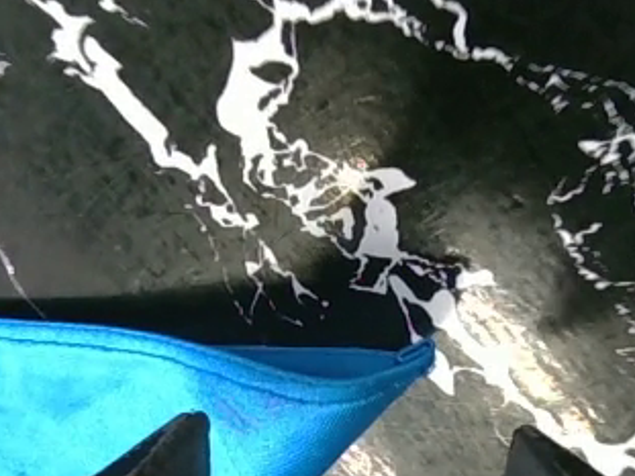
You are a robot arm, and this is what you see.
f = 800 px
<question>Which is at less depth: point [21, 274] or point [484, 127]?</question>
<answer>Point [484, 127] is nearer the lens.</answer>
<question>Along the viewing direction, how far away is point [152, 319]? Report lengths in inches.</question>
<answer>Somewhere near 7.6 in.</answer>
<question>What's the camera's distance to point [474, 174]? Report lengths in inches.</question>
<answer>It's roughly 6.0 in from the lens.</answer>
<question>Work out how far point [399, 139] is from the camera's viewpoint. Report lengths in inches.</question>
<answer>Its depth is about 6.1 in.</answer>
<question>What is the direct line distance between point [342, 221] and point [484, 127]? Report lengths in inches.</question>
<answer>It's about 1.4 in.</answer>
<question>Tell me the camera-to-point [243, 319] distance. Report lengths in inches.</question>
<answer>It's roughly 7.3 in from the lens.</answer>
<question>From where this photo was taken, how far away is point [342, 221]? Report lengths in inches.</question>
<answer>The depth is 6.5 in.</answer>
